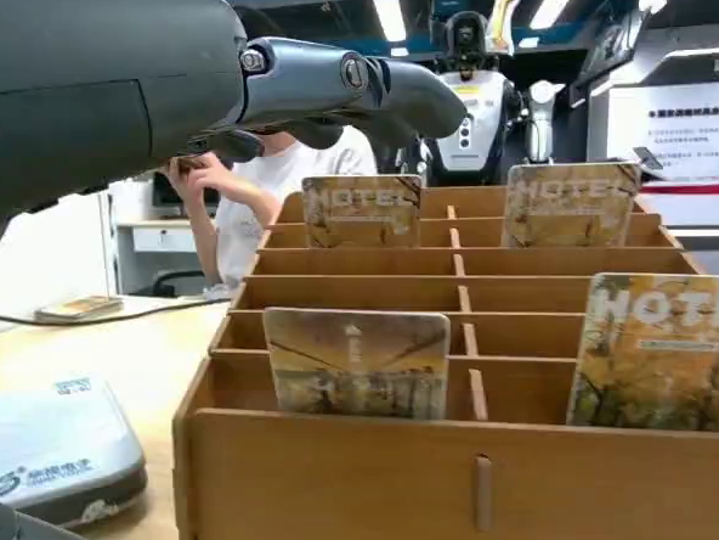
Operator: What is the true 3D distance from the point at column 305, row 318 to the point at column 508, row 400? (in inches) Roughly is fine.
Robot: roughly 3 in
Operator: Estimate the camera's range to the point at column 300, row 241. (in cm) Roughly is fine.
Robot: 28 cm.
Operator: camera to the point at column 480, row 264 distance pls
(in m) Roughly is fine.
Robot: 0.26 m from the camera.
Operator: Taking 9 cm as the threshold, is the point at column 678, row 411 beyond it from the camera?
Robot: yes
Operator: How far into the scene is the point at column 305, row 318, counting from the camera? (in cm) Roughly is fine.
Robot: I'd say 16 cm.
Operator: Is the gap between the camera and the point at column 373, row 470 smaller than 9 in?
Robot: yes
